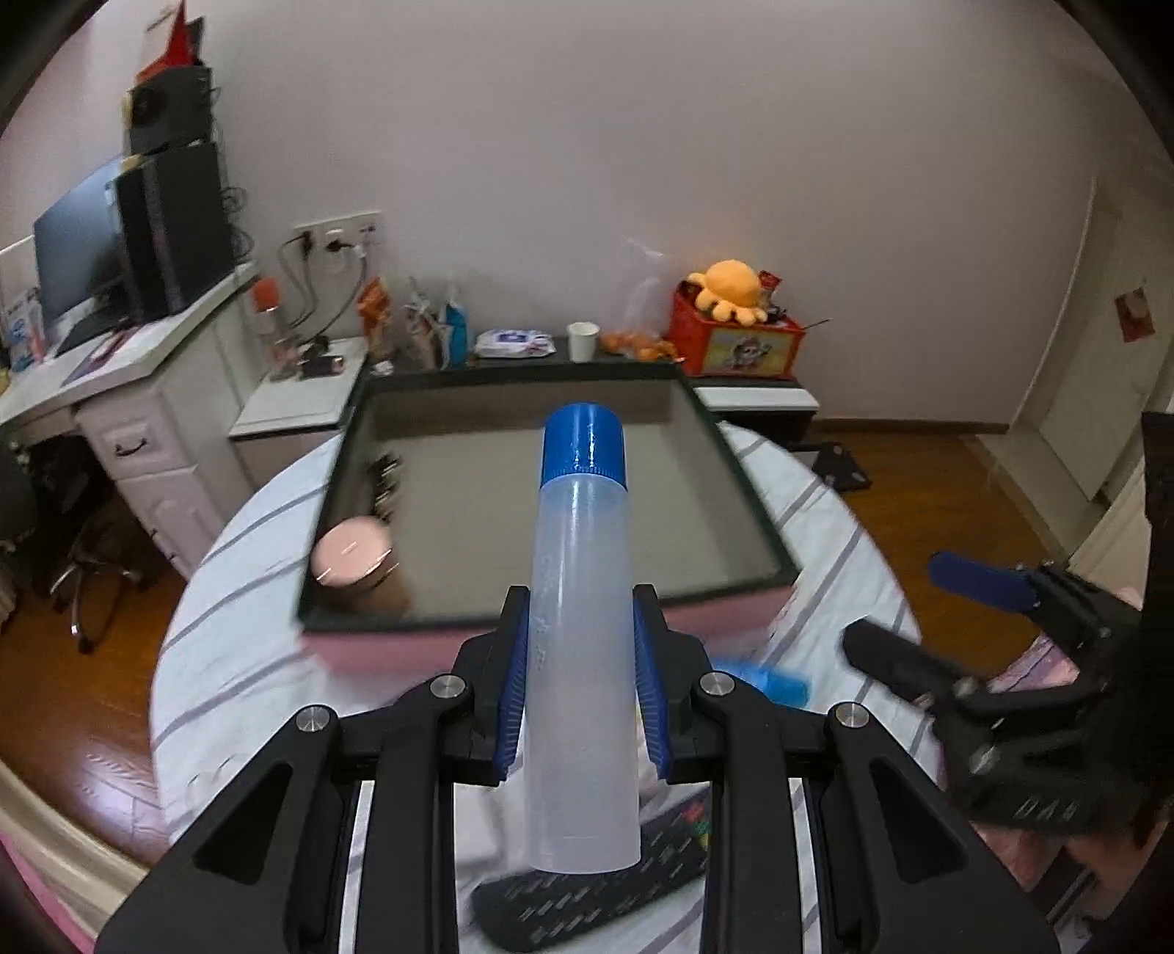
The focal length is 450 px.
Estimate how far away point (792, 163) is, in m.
0.916
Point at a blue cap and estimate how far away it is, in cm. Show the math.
Position in the image: (585, 435)
Endpoints: (544, 443), (623, 445)
Size in pixels = sqrt((623 - 544)^2 + (445 - 443)^2) = 79 px
Actual size ≈ 2.5 cm
Depth = focal length * actual size / size in pixels = 450 * 2.5 / 79 = 14.2 cm
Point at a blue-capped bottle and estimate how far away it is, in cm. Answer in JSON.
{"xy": [580, 664], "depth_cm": 9.4}
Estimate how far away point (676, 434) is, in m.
0.394
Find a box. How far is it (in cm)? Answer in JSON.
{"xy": [711, 346], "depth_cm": 105.1}
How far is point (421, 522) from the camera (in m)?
0.310
